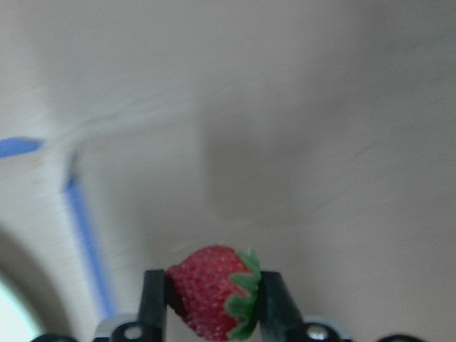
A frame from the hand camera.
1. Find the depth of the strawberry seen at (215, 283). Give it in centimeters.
14.9 centimeters
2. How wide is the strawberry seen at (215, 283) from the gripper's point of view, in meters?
0.029 meters
